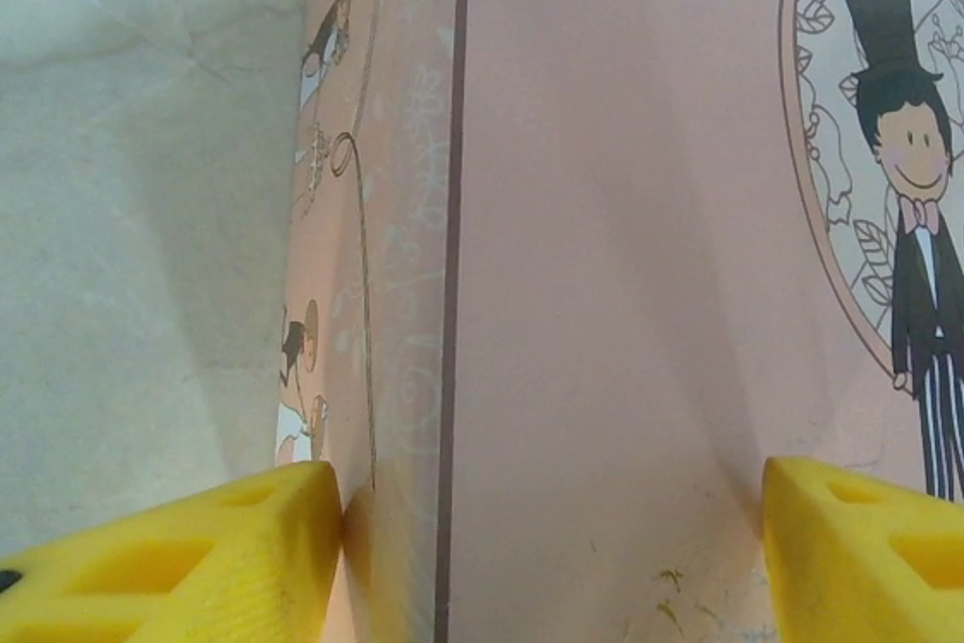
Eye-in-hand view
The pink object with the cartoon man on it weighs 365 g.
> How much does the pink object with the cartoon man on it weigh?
365 g
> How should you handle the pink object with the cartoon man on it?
Grip it gently by its sides, without scratching the printed surface.
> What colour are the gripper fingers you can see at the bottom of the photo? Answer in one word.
Yellow
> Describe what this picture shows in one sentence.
Two yellow gripper fingers are positioned over a pink, box-like or book-like object decorated with a cartoon man in a top hat, resting on a pale surface.
> How far do the arm's fingertips sit from the spot at 945,277?
9.6 cm
